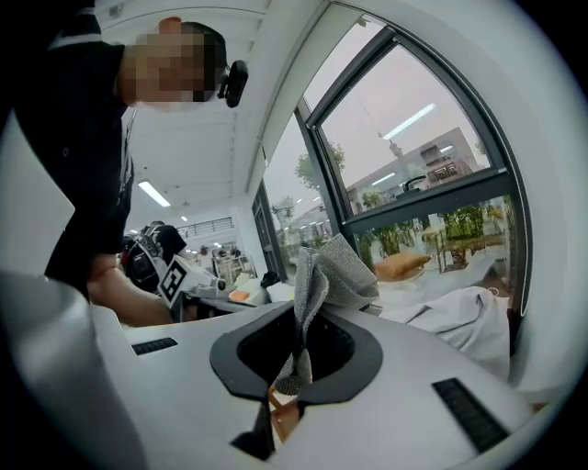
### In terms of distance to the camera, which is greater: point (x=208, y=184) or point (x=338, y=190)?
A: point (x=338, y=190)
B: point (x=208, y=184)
B

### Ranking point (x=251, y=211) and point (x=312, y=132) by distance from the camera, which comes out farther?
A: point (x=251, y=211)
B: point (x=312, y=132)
A

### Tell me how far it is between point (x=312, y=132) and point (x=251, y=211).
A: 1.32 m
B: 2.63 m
B

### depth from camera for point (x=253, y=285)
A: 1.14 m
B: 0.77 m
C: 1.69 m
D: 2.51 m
D

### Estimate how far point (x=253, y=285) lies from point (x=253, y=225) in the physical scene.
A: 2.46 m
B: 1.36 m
B

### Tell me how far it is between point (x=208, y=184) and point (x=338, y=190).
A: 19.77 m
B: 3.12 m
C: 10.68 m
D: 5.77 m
B

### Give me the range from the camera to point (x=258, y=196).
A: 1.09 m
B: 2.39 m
B

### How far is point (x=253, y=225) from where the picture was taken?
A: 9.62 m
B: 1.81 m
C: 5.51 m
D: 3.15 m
D

